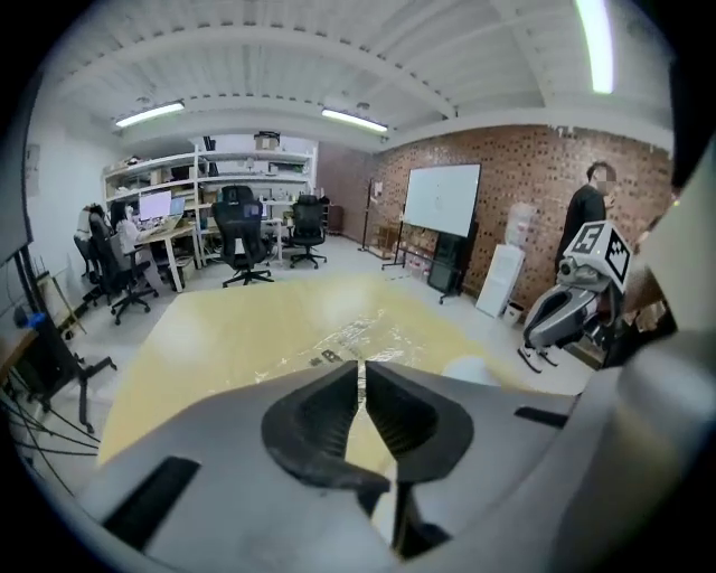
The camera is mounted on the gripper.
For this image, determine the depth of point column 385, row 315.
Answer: 36.6 centimeters, roughly.
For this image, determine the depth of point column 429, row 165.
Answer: 247.5 centimeters, roughly.
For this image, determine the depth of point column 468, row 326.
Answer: 158.1 centimeters, roughly.
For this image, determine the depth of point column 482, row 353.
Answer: 26.3 centimeters, roughly.
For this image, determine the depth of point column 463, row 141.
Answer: 184.8 centimeters, roughly.
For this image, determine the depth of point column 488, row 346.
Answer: 130.1 centimeters, roughly.
